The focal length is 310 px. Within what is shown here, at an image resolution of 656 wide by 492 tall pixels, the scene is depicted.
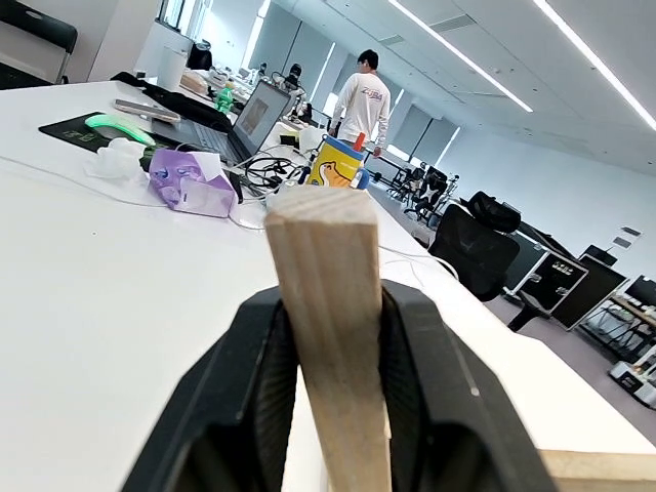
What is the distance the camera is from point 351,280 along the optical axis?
0.235ft

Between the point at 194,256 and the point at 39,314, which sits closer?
the point at 39,314

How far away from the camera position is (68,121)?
53.8cm

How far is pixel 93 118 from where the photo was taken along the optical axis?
0.575 metres

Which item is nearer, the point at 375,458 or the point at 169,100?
the point at 375,458

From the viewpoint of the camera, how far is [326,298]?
0.074 m

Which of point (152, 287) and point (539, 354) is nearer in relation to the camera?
point (152, 287)

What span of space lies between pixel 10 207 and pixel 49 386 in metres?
0.227

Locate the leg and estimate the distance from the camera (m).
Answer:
(330,297), 0.074 m

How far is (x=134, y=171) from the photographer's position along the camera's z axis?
1.667ft

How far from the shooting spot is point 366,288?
0.072 meters

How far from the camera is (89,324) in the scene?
24.8 centimetres

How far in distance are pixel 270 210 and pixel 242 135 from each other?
3.452ft

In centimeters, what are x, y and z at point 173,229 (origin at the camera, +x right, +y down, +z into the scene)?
(-21.8, -5.4, 42.1)

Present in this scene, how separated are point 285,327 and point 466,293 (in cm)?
86.8

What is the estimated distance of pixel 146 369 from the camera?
0.783ft

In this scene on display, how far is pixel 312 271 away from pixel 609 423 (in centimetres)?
78.6

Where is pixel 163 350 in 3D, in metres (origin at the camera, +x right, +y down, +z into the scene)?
(-0.143, 0.068, 0.259)
